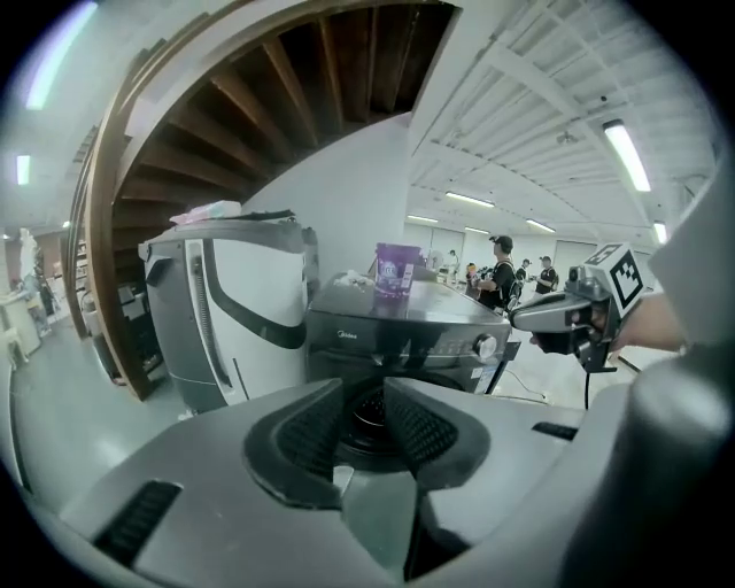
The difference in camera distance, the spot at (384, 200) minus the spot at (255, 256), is 1.1 m.
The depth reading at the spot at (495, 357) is 0.4 m.
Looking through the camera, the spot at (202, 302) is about 0.5 m away.
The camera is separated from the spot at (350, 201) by 1.6 m.
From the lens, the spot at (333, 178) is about 1.5 m away.
